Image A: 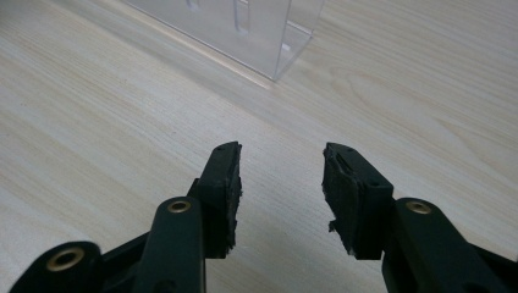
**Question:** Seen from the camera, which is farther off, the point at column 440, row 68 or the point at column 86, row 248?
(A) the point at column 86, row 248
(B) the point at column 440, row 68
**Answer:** B

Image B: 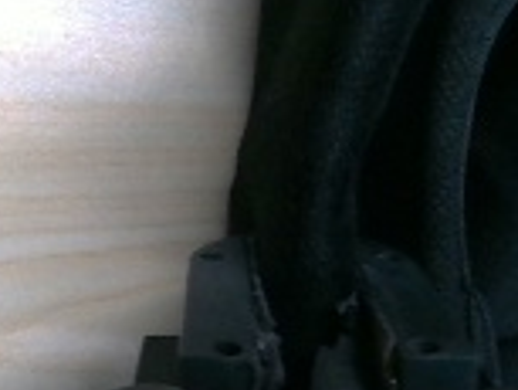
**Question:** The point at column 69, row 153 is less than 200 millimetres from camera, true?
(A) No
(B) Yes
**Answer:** B

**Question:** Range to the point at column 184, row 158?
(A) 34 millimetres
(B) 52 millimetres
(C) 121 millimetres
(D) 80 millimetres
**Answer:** C

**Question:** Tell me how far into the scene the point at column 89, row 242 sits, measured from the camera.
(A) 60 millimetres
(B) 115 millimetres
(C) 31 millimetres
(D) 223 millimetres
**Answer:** B

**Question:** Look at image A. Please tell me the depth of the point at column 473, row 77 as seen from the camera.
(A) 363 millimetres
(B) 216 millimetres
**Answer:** B

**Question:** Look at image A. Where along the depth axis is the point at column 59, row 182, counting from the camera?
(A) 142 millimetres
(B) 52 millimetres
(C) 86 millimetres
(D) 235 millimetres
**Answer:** A

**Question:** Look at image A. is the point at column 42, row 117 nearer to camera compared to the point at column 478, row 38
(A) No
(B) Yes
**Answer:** B

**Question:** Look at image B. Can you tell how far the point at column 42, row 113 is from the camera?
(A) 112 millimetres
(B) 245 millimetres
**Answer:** A

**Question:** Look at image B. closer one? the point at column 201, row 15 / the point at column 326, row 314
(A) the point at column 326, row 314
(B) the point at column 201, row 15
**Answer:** A

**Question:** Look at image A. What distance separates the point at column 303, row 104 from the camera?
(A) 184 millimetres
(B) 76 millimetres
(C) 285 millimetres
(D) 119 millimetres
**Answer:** A

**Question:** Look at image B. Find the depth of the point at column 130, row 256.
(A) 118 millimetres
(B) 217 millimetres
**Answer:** A

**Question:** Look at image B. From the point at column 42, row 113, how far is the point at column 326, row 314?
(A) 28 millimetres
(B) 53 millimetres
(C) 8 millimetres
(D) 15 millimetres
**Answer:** B

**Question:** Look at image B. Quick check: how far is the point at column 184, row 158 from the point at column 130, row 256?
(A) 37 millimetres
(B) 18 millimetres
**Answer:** B

